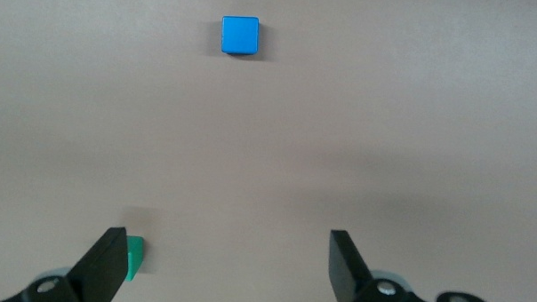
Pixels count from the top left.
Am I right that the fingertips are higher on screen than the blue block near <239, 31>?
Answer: No
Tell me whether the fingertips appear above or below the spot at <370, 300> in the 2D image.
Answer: Above
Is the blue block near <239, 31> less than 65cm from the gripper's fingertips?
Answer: Yes
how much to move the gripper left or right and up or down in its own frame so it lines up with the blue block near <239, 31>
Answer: Left by 0.7cm and up by 13.6cm
